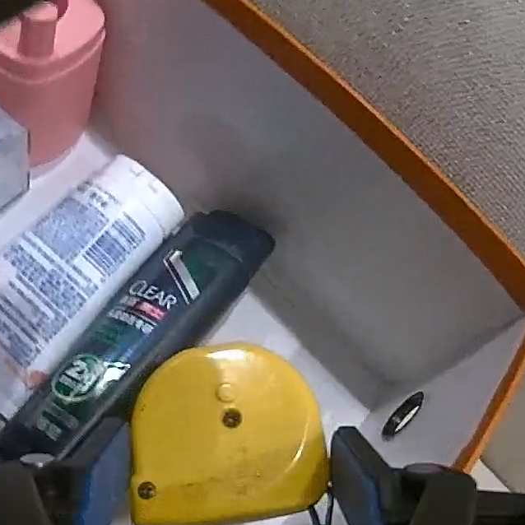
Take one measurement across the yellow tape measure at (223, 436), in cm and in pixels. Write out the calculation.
Physical size ~ 4.0 cm
Endpoints: (212, 345), (234, 524)
Size in pixels = sqrt((234 - 212)**2 + (524 - 345)**2) = 180 px
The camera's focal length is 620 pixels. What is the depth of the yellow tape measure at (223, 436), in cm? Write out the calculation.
Depth = focal length * physical size / size in pixels = 620 * 4.0 / 180 = 13.8 cm
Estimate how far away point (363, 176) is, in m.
0.191
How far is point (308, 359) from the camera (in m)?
0.248
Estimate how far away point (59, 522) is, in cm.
9.3
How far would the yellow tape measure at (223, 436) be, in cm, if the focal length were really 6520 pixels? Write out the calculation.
Depth = focal length * physical size / size in pixels = 6520 * 4.0 / 180 = 144.9 cm
